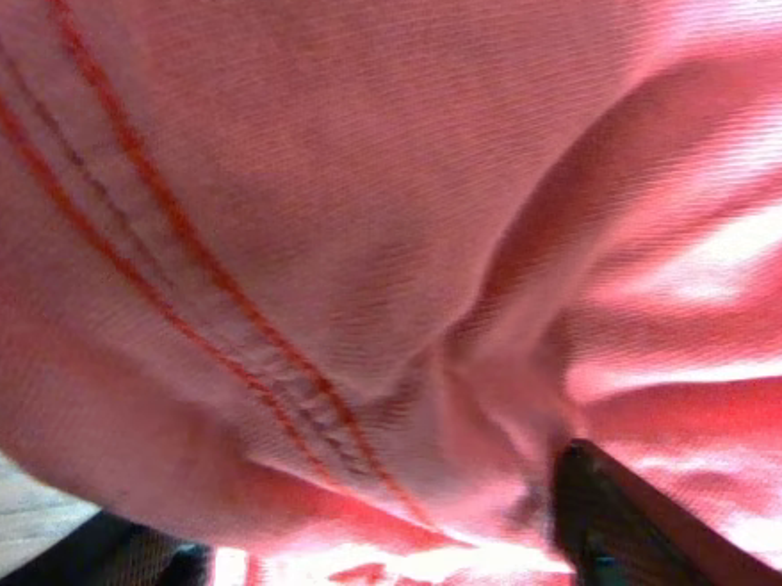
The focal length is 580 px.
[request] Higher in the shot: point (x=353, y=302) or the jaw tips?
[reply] point (x=353, y=302)
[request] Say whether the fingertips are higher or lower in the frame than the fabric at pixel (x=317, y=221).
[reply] lower
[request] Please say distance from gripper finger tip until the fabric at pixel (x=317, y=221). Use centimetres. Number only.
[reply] 4.6
